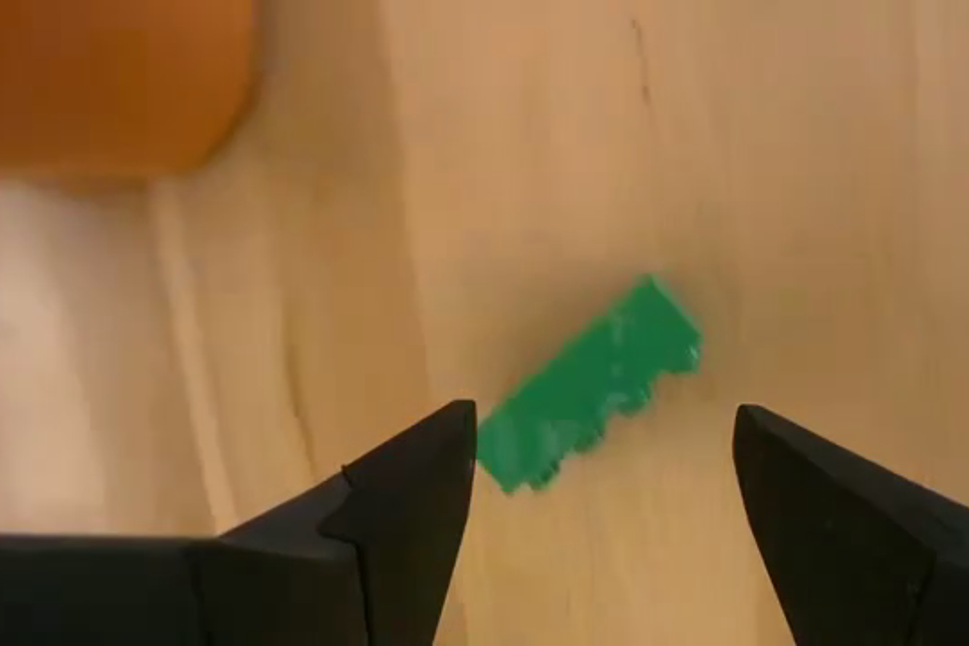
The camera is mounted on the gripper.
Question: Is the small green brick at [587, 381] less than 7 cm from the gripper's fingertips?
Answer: yes

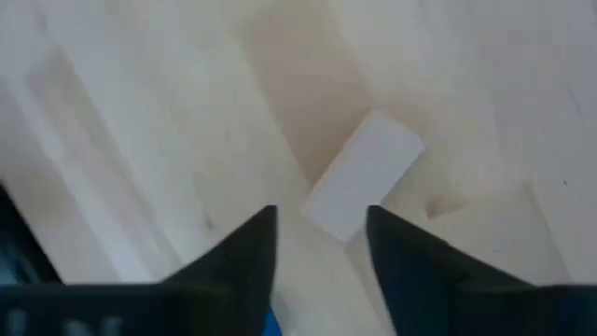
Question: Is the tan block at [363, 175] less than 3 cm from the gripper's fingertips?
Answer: no

